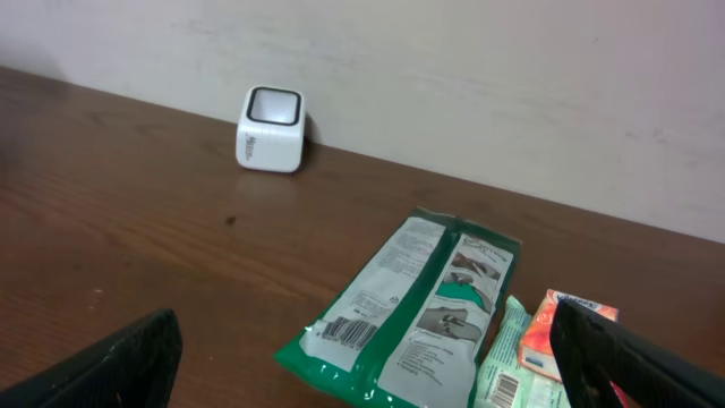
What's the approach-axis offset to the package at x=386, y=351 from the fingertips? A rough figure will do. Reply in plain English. Only counting the approach direction, the package at x=386, y=351 is forward of the fingertip plane by 13 cm.
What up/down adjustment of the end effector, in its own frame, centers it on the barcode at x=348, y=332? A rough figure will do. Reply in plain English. The up/down move of the end effector in its own frame that lines it up with the barcode at x=348, y=332 is 14 cm down.
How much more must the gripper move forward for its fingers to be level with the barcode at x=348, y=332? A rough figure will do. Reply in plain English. The fingertips would draw level with the barcode at x=348, y=332 after a forward move of 14 cm.
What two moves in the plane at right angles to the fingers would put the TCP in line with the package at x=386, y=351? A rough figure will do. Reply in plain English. Lining the jaws up with the package at x=386, y=351 requires a translation of 2 cm right and 14 cm down.
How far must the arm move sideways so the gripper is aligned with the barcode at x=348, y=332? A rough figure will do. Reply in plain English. The left-right offset of the barcode at x=348, y=332 with respect to the end effector is 1 cm left.
